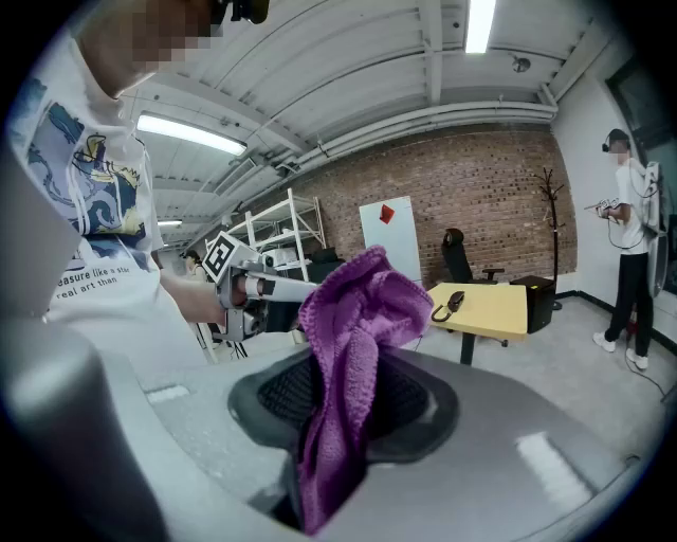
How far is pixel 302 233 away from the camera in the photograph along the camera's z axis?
2074 mm

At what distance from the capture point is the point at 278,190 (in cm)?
264.8

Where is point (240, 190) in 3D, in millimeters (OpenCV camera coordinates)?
(-1800, -1349, 2416)

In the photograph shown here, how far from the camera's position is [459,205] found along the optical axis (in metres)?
1.628

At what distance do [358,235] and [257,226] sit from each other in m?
1.874

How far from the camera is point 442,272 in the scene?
6.071 ft

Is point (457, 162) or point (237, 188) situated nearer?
point (457, 162)

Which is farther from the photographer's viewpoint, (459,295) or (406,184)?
(406,184)

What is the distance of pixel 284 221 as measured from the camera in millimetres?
2681

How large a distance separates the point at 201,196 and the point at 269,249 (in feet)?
6.567

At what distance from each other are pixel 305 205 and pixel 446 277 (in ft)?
7.163

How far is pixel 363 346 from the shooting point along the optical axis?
9.6 cm

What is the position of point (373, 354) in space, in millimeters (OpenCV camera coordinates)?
(21, 56, 93)

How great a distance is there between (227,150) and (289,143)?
794 millimetres

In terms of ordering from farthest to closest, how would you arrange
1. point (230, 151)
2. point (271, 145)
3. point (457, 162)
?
point (271, 145), point (457, 162), point (230, 151)

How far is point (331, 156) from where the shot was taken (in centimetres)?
195.5

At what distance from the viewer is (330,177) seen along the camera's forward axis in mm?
2237

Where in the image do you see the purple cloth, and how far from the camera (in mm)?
[355, 360], 91 mm
